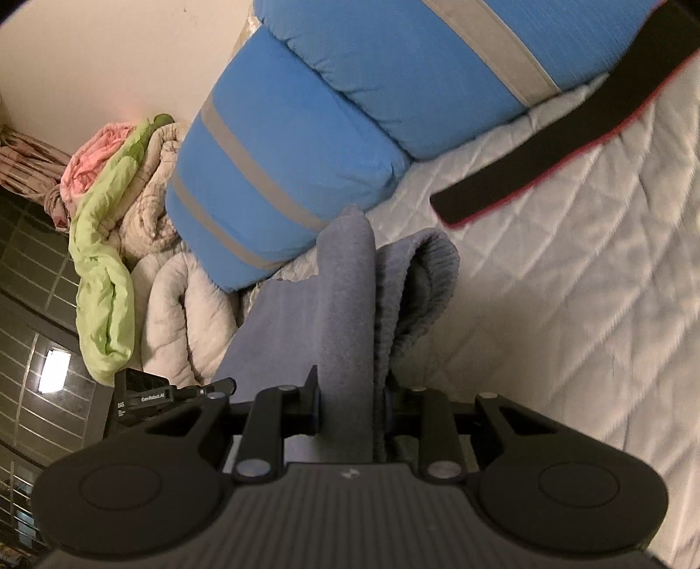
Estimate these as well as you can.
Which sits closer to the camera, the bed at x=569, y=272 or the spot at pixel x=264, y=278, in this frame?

Looks like the bed at x=569, y=272.

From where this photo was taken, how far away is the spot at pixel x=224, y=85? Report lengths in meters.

0.399 m, roughly.

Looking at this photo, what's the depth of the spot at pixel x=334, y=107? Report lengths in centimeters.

Depth: 36.6 cm.

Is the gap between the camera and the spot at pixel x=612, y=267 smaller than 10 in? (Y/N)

Y

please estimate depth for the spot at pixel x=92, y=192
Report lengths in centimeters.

Somewhere near 66.9 cm.

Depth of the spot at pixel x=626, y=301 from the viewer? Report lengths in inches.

The spot at pixel x=626, y=301 sits about 5.5 in away.

